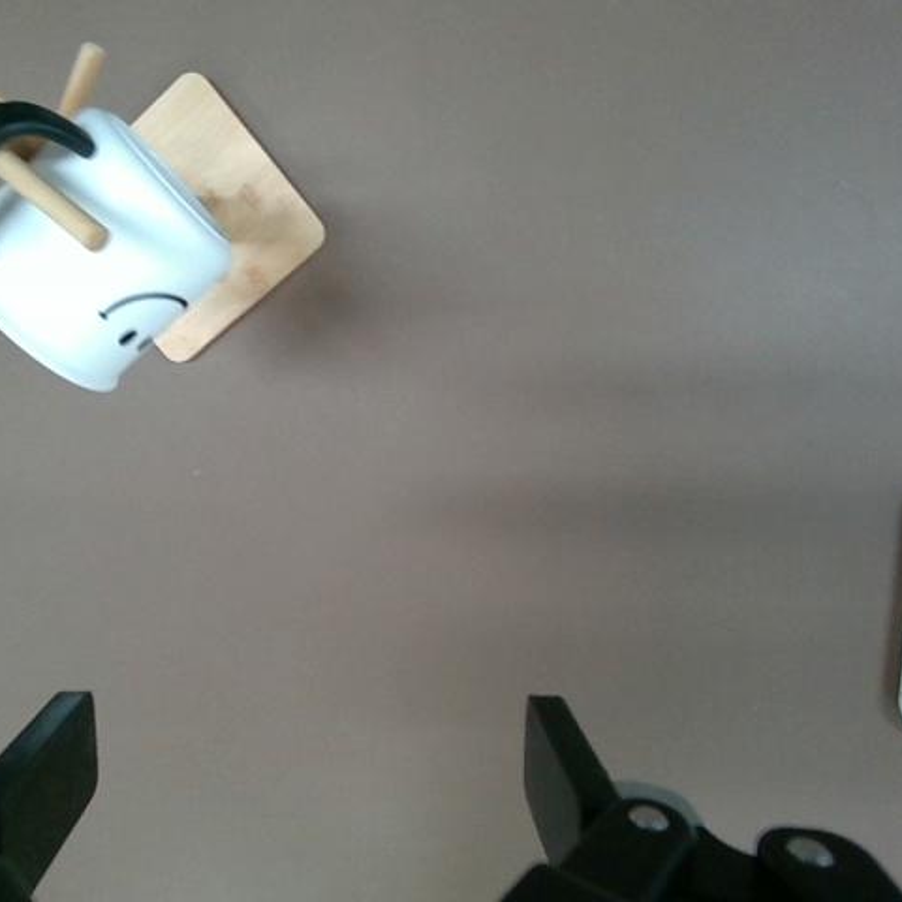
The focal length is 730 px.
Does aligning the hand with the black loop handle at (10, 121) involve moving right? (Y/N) N.
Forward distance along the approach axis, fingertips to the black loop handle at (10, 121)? About 10.6 centimeters.
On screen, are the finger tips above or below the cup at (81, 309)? Below.
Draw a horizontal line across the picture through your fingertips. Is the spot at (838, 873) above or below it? Below.
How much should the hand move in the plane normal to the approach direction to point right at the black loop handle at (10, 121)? 11.2 centimeters to the left and 17.3 centimeters up.
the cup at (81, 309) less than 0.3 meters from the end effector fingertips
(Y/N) Y.
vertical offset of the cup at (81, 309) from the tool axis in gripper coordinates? 11.0 centimeters up.
